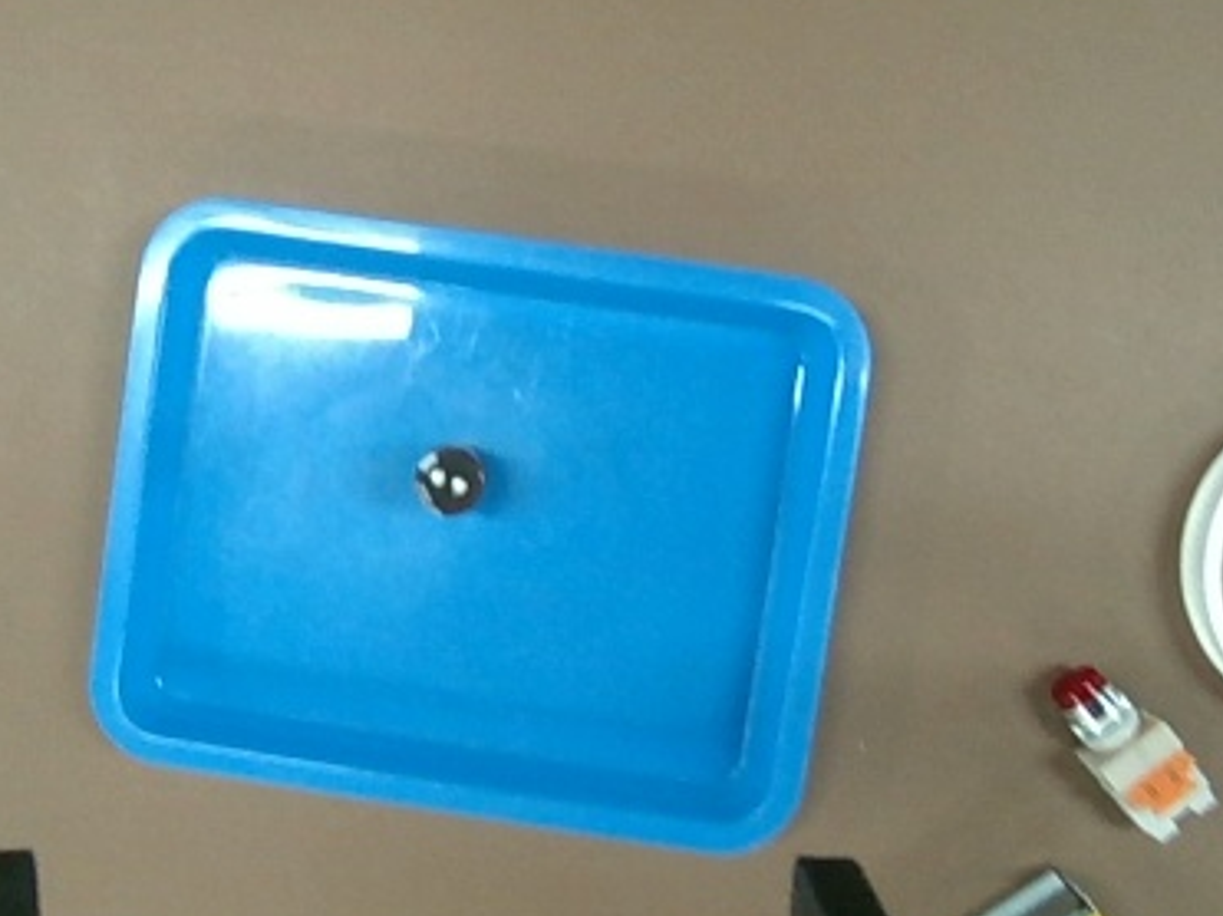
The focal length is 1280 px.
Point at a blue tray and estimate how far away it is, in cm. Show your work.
Location: (173, 693)
Edges: (117, 472), (838, 579)
Apparent span = √((838 - 117)² + (579 - 472)²) = 729 px
Actual span ≈ 33.7 cm
Distance from the camera = focal length × actual span / apparent span = 1280 × 33.7 / 729 = 59.2 cm
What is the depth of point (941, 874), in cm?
61.3
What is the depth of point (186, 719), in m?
0.61
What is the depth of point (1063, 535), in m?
0.60
